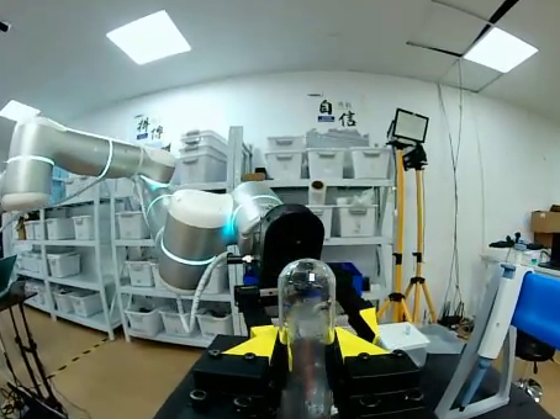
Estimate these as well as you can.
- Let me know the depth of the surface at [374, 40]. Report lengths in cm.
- Approximately 179.6 centimetres.
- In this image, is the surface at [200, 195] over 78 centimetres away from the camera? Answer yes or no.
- no
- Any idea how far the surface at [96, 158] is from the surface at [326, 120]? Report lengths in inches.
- My estimate is 86.5 inches.
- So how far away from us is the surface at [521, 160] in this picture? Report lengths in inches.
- Depth: 83.2 inches.
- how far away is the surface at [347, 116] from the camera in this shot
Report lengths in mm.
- Roughly 2355 millimetres from the viewpoint.
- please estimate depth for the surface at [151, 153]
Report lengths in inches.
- 25.5 inches, roughly.
